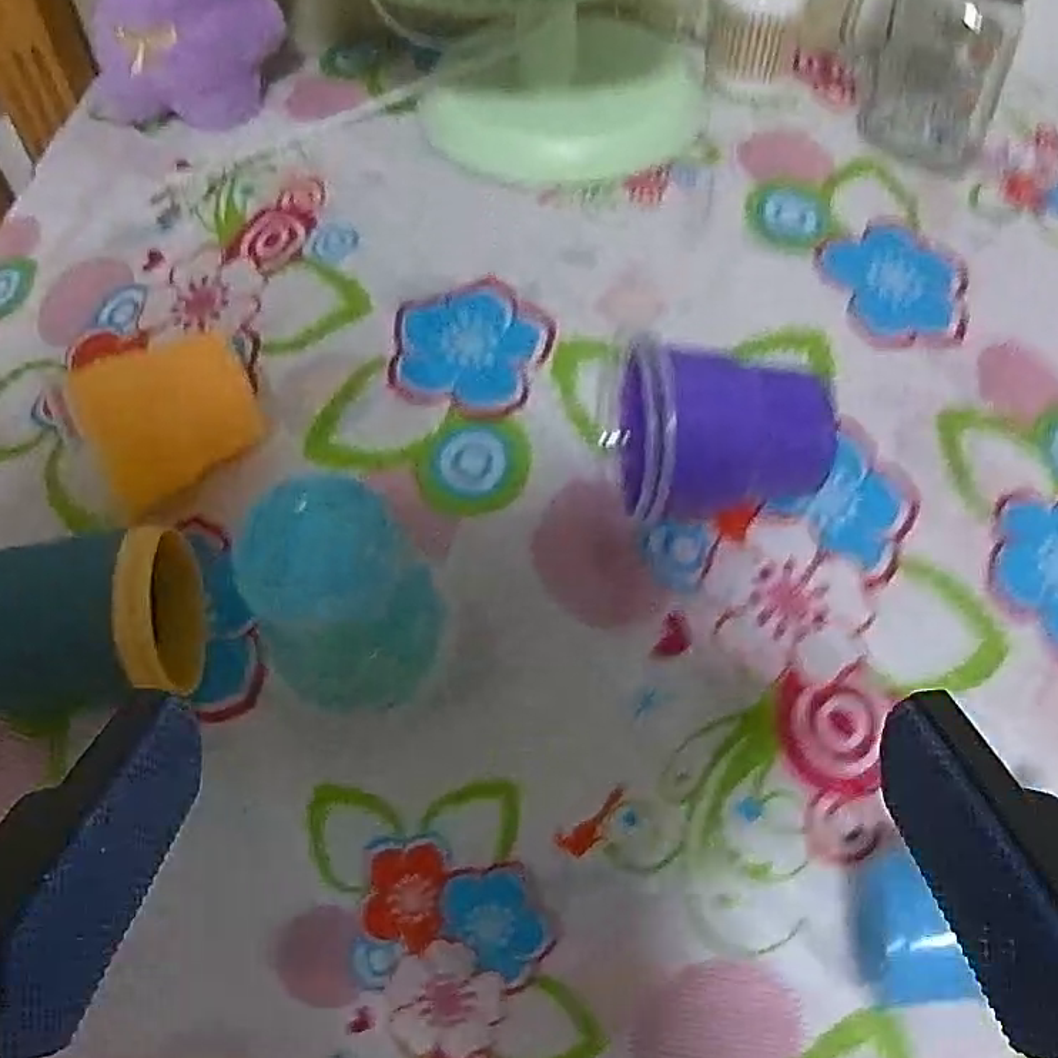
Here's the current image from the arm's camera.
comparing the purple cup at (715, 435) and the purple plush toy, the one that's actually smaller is the purple cup.
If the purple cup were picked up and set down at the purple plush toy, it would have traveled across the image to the left.
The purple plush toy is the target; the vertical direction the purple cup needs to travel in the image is up.
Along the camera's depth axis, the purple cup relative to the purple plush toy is closer.
